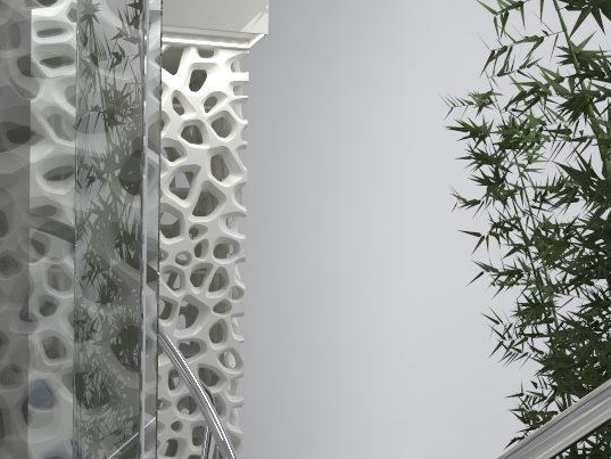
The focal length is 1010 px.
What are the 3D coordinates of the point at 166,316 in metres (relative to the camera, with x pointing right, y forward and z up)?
(-0.94, 6.81, -0.59)

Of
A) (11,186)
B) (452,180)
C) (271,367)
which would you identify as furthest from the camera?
(452,180)

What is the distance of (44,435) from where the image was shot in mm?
934

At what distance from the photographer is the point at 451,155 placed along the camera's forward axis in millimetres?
8709

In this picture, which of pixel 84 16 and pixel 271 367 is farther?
pixel 271 367

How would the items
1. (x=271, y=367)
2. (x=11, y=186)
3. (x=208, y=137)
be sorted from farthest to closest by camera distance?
(x=271, y=367) > (x=208, y=137) > (x=11, y=186)

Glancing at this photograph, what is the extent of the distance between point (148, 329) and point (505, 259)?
8.10m

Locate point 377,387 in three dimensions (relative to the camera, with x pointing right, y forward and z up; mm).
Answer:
(605, 8436, -1333)

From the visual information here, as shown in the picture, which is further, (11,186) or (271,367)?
(271,367)

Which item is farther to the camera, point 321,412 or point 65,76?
point 321,412

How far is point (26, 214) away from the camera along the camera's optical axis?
938mm

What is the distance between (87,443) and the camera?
37.3 inches

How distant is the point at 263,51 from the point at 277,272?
1.78 meters

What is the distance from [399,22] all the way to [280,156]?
1553mm

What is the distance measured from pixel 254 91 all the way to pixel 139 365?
289 inches

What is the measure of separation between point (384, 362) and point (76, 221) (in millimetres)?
7645

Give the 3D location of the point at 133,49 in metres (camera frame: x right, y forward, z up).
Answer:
(-0.16, 0.97, 0.17)

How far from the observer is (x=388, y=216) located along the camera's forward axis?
8518 millimetres

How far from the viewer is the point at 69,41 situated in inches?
37.7

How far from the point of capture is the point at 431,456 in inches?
337

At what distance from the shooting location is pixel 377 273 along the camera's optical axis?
8.47m

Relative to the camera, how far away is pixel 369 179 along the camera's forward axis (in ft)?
27.8

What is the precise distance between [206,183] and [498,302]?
388 centimetres
